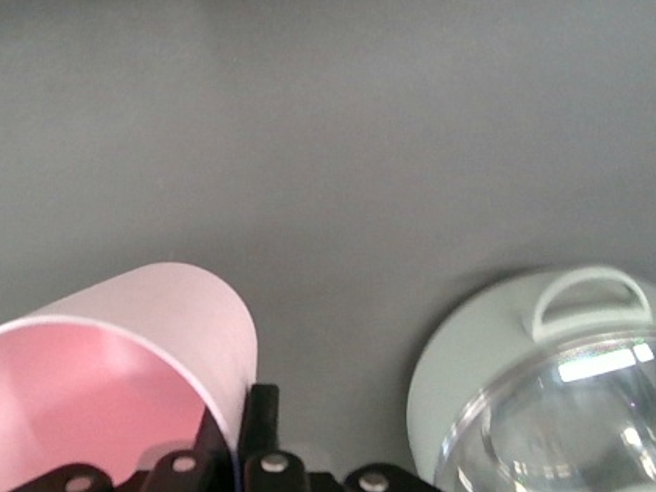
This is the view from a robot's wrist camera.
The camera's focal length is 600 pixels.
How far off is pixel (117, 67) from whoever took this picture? 17.8in
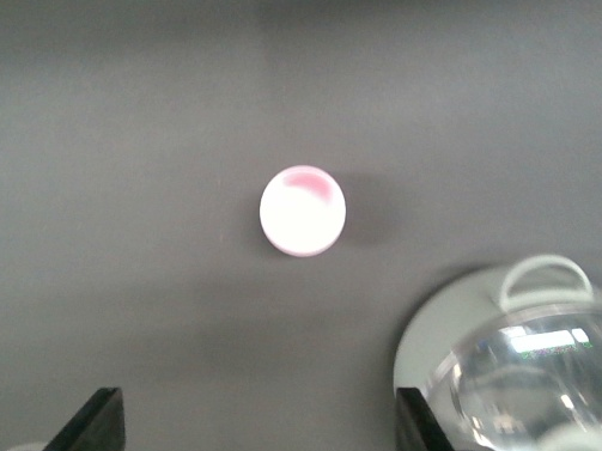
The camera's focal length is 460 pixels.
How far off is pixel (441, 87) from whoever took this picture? 18.4in
